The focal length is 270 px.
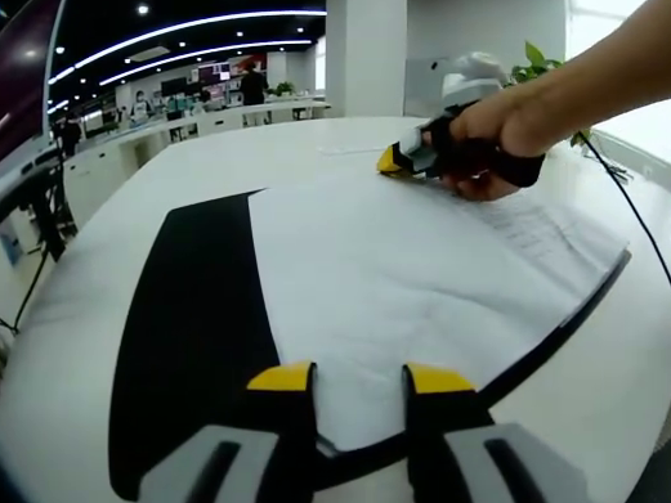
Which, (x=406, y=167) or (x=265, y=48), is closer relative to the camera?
(x=406, y=167)

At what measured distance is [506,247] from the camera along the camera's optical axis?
0.189m

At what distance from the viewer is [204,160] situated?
20.45 inches

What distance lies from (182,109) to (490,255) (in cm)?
590.6

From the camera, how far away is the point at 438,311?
145mm

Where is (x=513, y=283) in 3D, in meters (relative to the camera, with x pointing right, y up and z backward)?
(0.119, -0.023, -0.154)

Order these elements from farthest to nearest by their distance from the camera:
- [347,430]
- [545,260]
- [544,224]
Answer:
[544,224] > [545,260] > [347,430]

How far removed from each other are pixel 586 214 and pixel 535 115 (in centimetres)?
24.8

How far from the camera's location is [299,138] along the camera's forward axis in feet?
2.093

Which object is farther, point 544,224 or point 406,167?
point 406,167

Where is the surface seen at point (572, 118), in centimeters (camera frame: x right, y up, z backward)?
(17.8, 10.1, -12.8)

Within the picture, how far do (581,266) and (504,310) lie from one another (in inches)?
4.23

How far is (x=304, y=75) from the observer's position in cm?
593.7

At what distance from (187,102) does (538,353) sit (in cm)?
582.1

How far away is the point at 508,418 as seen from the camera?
0.296 feet

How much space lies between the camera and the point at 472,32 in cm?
206.4

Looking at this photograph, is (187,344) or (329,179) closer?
(187,344)

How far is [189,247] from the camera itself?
0.740ft

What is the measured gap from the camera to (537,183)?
0.364 meters

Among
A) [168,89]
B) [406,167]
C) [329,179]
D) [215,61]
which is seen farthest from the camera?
[215,61]

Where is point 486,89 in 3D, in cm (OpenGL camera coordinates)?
(14.7, 16.2, -20.4)

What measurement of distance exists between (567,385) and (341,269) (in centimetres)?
16.5

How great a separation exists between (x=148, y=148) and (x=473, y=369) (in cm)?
341.8
